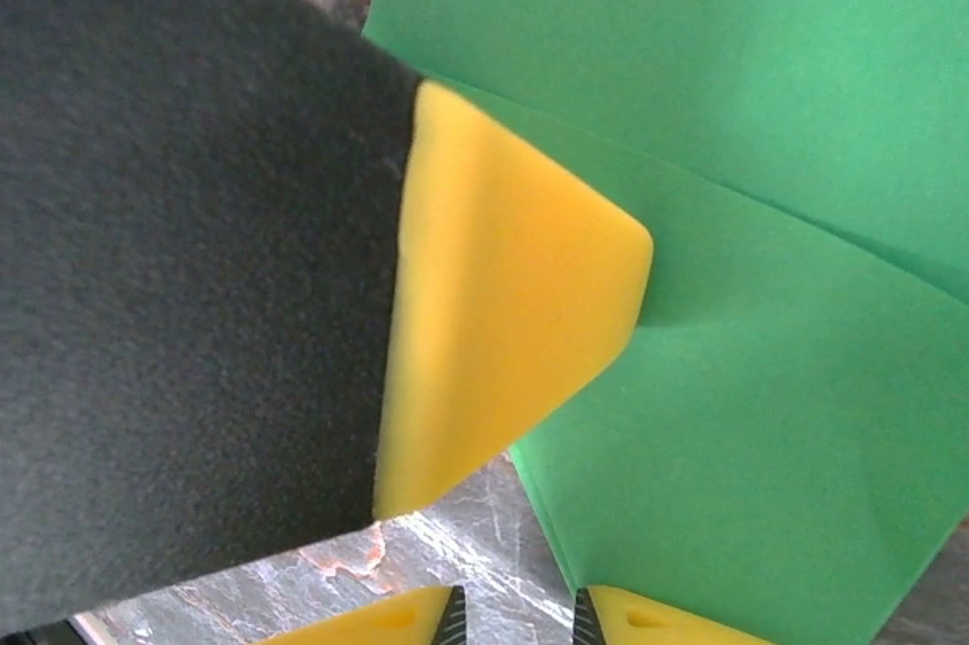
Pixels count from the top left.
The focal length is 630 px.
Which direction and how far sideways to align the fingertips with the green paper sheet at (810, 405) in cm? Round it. 3 centimetres right.
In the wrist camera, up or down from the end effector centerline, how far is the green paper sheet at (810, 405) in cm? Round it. 4 centimetres up.
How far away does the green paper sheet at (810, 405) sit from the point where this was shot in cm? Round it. 7 centimetres.
